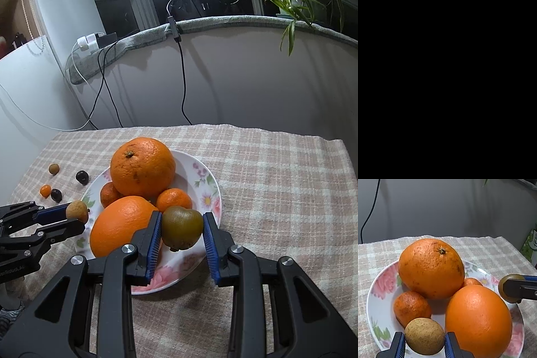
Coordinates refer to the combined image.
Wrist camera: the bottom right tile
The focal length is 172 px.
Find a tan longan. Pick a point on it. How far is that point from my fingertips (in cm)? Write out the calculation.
Where the fingertips would meet: at (424, 338), depth ~ 13.1 cm
Tan longan: at (425, 336), depth ~ 10.9 cm
Ahead = object depth - fingertip depth = 10.9 - 13.1 = -2.2 cm
Right of the fingertips ~ 0.0 cm
Down from the fingertips ~ -0.7 cm
Straight-line distance = sqrt(ahead**2 + right**2 + down**2) = sqrt((-2.2)**2 + 0.0**2 + (-0.7)**2) = 2.3 cm
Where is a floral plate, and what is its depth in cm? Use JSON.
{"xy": [383, 303], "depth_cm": 17.3}
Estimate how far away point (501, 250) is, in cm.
36.9
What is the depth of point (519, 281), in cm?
15.1
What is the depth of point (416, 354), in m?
0.147
